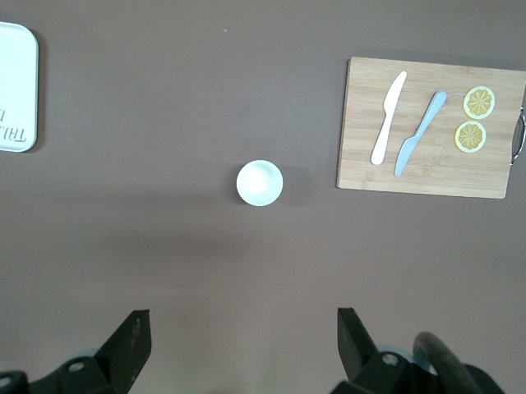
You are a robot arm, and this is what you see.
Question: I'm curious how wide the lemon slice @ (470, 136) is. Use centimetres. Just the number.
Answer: 5.9

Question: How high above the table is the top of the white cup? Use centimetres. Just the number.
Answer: 7.5

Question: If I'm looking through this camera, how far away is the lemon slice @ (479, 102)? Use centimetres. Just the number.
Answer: 58.9

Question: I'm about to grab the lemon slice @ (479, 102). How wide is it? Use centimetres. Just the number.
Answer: 6.0

